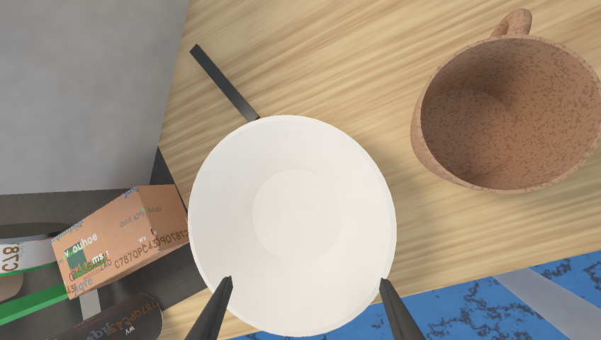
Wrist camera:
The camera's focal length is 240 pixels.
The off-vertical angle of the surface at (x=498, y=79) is 7 deg.
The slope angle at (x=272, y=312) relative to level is 48 deg.
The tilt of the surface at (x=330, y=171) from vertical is 44 deg.
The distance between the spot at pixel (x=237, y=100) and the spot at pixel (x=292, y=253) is 155 mm.
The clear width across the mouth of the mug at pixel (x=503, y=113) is 79 mm.
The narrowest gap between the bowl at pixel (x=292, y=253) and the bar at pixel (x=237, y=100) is 37 mm.
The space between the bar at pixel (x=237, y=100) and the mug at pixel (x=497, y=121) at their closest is 134 mm.
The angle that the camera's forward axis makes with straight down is 15 deg.
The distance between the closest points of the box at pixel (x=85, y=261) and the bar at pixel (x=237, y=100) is 105 mm.
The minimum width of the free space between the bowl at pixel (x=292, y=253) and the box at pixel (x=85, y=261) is 26 mm.
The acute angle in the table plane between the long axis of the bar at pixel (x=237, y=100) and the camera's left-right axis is 49 deg.
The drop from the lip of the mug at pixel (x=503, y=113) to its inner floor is 60 mm.
